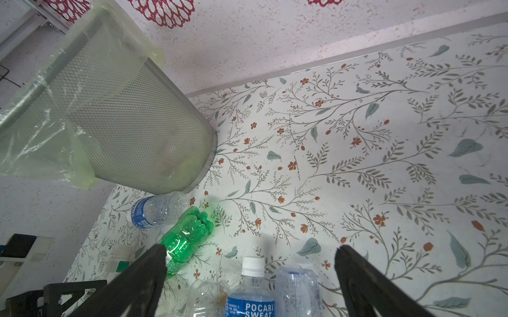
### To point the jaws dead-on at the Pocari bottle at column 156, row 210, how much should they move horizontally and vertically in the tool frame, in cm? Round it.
Left 20 centimeters, down 17 centimeters

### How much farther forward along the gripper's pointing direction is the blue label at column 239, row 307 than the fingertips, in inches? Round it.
2 inches

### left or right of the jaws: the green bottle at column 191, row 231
Left

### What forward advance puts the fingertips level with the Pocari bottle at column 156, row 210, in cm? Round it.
21 centimeters

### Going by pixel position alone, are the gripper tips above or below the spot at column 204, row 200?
Below

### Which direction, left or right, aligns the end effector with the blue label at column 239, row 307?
Left

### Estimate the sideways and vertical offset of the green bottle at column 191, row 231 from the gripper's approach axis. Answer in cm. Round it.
Left 11 centimeters, down 16 centimeters

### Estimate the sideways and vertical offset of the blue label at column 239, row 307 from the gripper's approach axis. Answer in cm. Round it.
Left 2 centimeters, down 15 centimeters

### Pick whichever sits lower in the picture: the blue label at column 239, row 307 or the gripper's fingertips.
The blue label at column 239, row 307

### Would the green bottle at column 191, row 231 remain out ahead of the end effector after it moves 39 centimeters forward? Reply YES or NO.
NO

